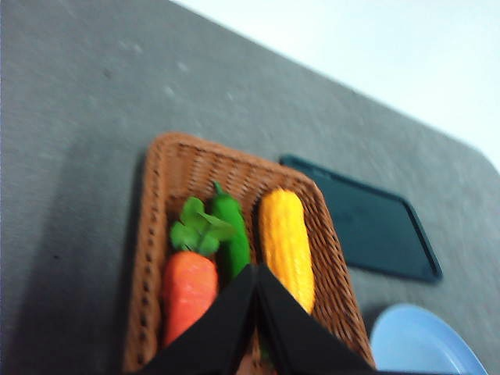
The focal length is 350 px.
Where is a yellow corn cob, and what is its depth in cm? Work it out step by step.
Position in the image: (282, 226)
Endpoints: (264, 256), (309, 248)
Size in pixels = √((309 − 264)² + (256 − 248)²) = 46 px
Real size ≈ 4.4 cm
Distance = focal length × real size ÷ size in pixels = 350 × 4.4 ÷ 46 = 33.5 cm
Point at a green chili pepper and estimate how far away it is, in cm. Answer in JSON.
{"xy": [233, 254], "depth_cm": 31.3}
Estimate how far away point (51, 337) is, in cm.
24.5
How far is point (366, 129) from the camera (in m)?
0.755
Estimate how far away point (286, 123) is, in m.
0.593
